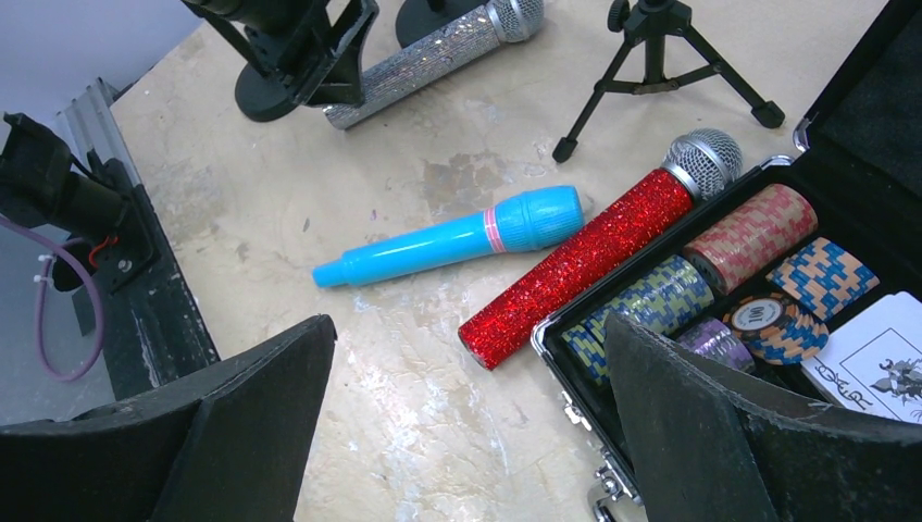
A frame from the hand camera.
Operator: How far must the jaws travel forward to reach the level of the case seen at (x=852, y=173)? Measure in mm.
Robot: Estimated 151 mm.
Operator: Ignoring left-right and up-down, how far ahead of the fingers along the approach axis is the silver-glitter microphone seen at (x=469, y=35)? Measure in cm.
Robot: Estimated 37.2 cm.
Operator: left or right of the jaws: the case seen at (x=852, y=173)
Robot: Pretty sure it's right.
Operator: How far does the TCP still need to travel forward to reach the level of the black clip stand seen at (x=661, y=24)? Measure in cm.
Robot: 24.7 cm in the pointing direction.
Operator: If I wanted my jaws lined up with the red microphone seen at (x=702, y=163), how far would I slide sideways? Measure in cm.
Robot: Something like 15.6 cm right.
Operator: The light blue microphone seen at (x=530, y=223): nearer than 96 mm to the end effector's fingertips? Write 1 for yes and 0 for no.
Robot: 0
